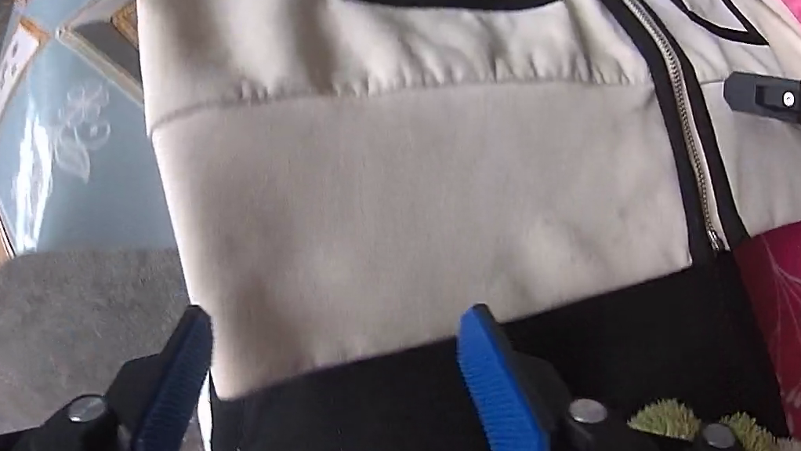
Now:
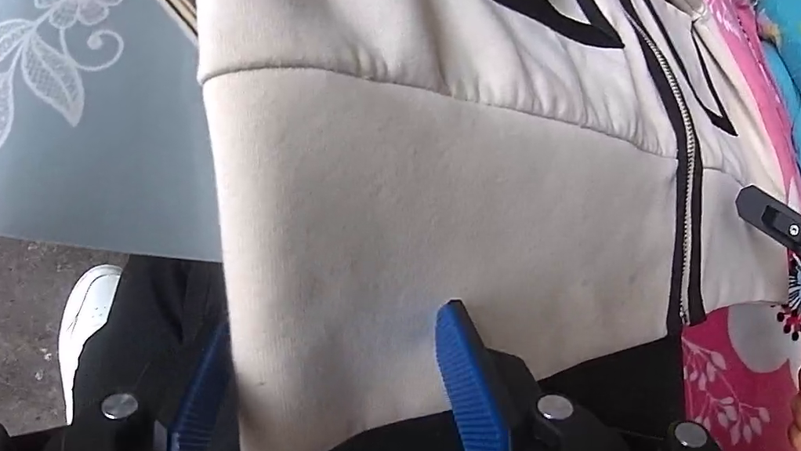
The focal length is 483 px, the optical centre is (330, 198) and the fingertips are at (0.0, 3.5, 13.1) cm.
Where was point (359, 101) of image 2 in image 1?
[243, 122]
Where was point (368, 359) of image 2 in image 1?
[301, 306]
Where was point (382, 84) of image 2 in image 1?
[264, 104]
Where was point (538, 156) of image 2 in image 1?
[441, 121]
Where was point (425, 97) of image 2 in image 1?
[305, 104]
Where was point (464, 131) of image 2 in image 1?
[347, 119]
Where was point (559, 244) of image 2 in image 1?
[496, 193]
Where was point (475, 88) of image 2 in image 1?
[363, 83]
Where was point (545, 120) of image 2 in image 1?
[443, 89]
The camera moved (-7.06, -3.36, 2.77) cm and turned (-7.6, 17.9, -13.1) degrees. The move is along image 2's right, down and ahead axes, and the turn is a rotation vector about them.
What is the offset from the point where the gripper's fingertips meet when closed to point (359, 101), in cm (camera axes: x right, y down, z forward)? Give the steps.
In image 1: (243, 122)
Lens distortion: small
Corrected for the turn = (243, 122) rotated by (7.6, -17.9, 13.1) degrees = (99, 3)
Shift in x = 99 − 359 = -260 px
Pixels from centre = 99 − 330 = -231 px
Depth = (focal length × move right − pixels from centre × move ahead) / shift = (483 × (-7.06) − (-231) × 2.77) / (-260) = (-3409.98 − (-639.87)) / (-260) = -2770.11 / (-260) = 10.7 cm
Right of the camera = (x − centre x) × depth / focal length = (359 − 330) × 10.7 / 483 = 0.6 cm
Down from the camera = (y − centre y) × depth / focal length = (101 − 198) × 10.7 / 483 = -2.1 cm
From the fingertips = (right, down, depth) − fingertips = (0.6, -2.1, 10.7) − (0.0, 3.5, 13.1) = (0.6, -5.6, -2.4) cm
Would the fingertips close on that exact spot? no
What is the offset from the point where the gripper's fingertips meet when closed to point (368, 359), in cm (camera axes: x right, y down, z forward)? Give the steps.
In image 1: (301, 306)
Lens distortion: small
Corrected for the turn = (301, 306) rotated by (7.6, -17.9, 13.1) degrees = (126, 218)
Shift in x = 126 − 368 = -242 px
Pixels from centre = 126 − 330 = -204 px
Depth = (focal length × move right − pixels from centre × move ahead) / shift = (483 × (-7.06) − (-204) × 2.77) / (-242) = (-3409.98 − (-565.08)) / (-242) = -2844.9 / (-242) = 11.8 cm
Right of the camera ≈ 0.9 cm
Down from the camera ≈ 4.1 cm
From the fingertips = (right, down, depth) − fingertips = (0.9, 4.1, 11.8) − (0.0, 3.5, 13.1) = (0.9, 0.6, -1.3) cm
Would the fingertips close on that exact spot? yes
